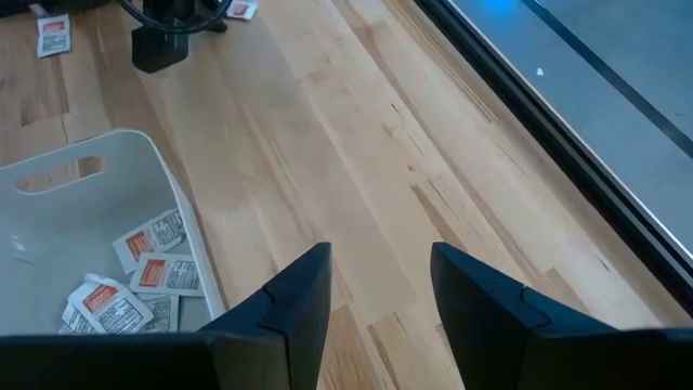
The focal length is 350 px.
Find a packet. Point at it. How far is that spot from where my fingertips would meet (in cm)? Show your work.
Where the fingertips would meet: at (387, 254), depth ≈ 10.9 cm
Packet: at (165, 275), depth ≈ 27.0 cm
Ahead = object depth - fingertip depth = 27.0 - 10.9 = 16.1 cm
Right of the fingertips ≈ -15.7 cm
Down from the fingertips ≈ 4.5 cm
Distance = √(ahead² + right² + down²) = √(16.1² + (-15.7)² + 4.5²) = 22.9 cm
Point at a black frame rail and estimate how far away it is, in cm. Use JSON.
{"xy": [661, 252], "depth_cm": 27.8}
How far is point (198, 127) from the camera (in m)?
0.343
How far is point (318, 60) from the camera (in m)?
0.389
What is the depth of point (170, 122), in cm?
34.5
